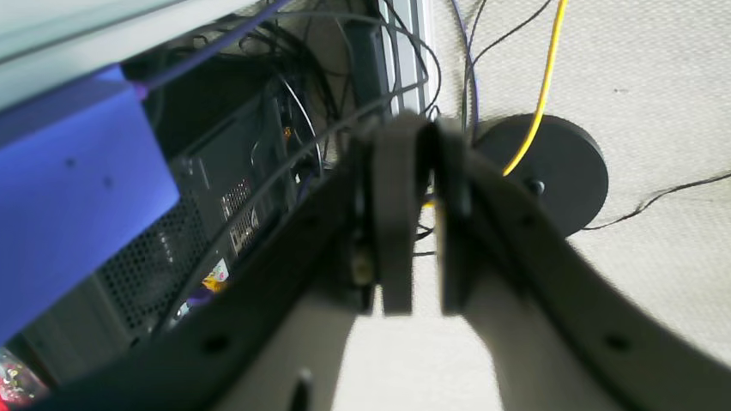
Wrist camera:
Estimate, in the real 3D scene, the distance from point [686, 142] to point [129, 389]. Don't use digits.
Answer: fifty-two centimetres
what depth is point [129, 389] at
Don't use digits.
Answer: five centimetres
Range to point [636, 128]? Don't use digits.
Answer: forty-four centimetres
